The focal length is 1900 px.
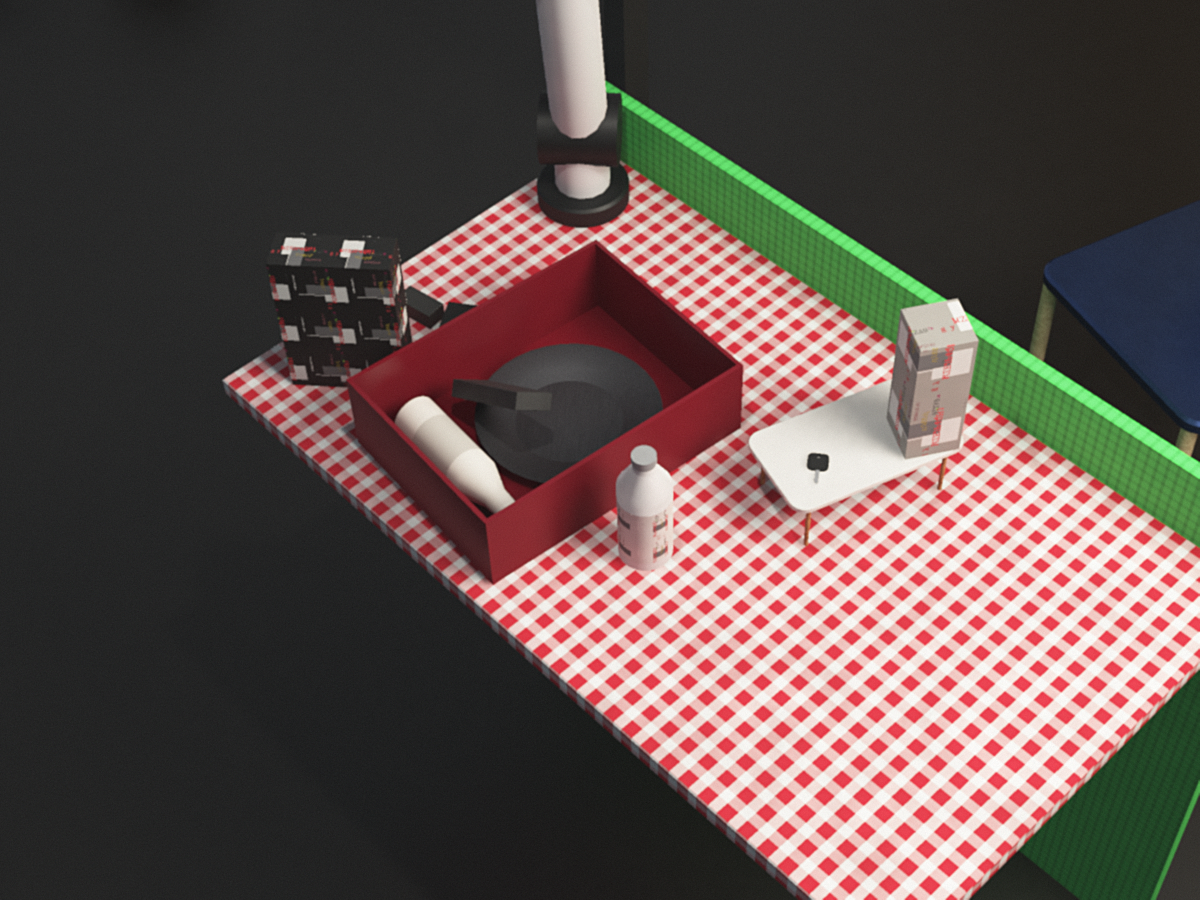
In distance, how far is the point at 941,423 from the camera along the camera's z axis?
2.275m

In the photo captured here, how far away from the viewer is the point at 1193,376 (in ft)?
10.217

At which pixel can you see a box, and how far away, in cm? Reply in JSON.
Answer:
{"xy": [502, 395], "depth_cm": 237.1}

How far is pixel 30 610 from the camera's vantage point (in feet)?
11.296

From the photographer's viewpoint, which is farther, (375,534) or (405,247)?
(405,247)

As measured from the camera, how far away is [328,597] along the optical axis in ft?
11.295

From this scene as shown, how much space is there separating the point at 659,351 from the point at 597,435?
0.525 feet

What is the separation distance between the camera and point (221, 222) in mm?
4106

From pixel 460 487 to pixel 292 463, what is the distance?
4.442 ft

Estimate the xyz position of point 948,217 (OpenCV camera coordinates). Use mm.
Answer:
(744, -497, 4050)

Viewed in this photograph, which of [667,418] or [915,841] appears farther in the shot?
[667,418]

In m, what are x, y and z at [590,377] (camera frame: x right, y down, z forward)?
(-0.013, -0.097, 2.524)

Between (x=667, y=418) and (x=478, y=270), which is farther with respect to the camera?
(x=478, y=270)

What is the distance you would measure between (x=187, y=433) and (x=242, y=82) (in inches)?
42.72

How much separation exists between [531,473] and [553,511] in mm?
114

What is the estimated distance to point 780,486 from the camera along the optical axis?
229.1 centimetres

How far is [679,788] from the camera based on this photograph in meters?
2.143

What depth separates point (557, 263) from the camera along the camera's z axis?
2.509 m
